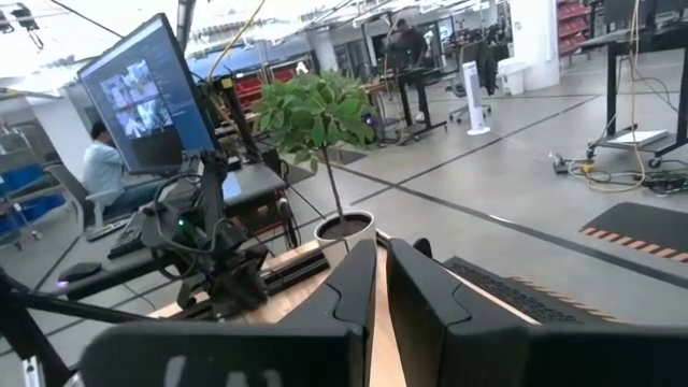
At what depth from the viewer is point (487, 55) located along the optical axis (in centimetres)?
525.9

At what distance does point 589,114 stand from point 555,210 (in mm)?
2581

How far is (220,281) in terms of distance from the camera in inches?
23.79

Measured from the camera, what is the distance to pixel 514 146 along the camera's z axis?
4008mm

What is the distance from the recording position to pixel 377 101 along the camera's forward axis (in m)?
5.506

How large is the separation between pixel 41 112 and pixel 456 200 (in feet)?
16.336

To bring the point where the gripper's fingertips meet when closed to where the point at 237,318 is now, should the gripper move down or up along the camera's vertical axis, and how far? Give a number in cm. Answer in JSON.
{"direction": "down", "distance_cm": 25.7}

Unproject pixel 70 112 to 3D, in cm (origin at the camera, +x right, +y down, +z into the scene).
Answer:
(-347.1, -103.7, 433.4)

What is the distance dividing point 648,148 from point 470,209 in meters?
1.523

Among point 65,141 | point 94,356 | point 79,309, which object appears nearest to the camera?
point 94,356

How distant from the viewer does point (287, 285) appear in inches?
33.70

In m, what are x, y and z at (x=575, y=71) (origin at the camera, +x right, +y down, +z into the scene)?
(4.023, -2.186, 6.129)

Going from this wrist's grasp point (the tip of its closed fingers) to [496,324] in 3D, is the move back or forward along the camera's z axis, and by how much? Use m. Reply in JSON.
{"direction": "back", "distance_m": 0.051}

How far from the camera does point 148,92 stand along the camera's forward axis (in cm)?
112.6

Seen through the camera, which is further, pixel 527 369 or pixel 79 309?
pixel 79 309

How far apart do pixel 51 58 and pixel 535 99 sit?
649.9 centimetres

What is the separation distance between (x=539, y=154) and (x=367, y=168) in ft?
6.550

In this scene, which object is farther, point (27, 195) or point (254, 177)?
point (27, 195)

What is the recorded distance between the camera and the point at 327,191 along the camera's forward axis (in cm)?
379.1

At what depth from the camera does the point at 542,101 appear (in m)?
5.145

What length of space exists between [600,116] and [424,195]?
2578mm

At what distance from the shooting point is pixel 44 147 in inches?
171.97

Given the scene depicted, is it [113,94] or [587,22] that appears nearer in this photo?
[113,94]

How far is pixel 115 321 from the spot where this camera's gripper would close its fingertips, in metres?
0.810

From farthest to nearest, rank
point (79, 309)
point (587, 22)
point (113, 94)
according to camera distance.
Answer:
point (587, 22) > point (113, 94) > point (79, 309)

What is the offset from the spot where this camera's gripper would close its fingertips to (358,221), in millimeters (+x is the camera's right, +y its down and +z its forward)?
(14, 42, 691)

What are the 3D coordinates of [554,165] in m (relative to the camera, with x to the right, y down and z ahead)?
(1.933, -0.283, 3.262)
